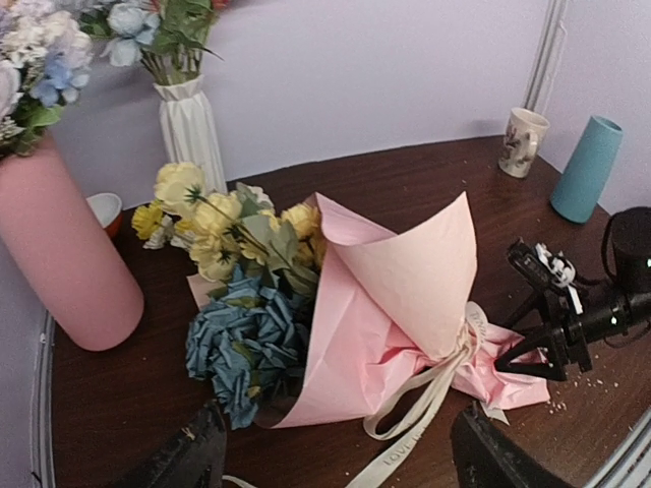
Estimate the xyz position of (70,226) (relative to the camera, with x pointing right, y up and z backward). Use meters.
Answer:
(-0.256, 0.027, -0.263)

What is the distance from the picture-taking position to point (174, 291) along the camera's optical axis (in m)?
0.44

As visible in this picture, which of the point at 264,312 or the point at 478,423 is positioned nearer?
the point at 478,423

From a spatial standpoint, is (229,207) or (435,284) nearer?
(435,284)

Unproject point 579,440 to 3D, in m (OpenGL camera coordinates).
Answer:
(0.298, -0.227, -0.301)

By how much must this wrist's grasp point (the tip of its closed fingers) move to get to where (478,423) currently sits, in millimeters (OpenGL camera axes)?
(37, 7, 15)

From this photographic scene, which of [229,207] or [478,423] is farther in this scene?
[229,207]

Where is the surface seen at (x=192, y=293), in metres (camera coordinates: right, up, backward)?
(-0.195, -0.053, -0.440)

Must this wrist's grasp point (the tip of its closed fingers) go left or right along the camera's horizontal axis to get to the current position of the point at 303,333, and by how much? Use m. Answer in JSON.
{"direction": "left", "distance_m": 0.032}

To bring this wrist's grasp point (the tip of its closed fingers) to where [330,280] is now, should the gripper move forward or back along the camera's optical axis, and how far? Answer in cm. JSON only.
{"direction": "forward", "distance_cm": 20.5}

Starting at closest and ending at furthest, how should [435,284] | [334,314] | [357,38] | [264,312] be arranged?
[435,284] → [334,314] → [264,312] → [357,38]

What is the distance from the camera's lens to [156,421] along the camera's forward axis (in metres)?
0.31

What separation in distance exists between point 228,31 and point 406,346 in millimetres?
517

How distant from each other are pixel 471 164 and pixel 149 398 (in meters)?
0.74

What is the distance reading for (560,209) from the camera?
1.925ft

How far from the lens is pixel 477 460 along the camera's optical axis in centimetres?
7.4

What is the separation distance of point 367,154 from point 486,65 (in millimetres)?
370

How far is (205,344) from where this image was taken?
0.31 metres

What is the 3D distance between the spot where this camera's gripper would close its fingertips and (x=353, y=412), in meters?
0.22

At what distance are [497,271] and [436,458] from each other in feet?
0.98

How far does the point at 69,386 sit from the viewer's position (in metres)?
0.32

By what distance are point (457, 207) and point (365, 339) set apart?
0.15 metres

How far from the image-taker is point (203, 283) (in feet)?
1.48

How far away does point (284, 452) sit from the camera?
1.006 ft

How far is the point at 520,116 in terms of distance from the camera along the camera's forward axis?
2.124 ft

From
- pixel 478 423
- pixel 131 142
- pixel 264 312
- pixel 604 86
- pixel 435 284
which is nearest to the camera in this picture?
pixel 478 423

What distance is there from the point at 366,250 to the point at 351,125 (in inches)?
18.86
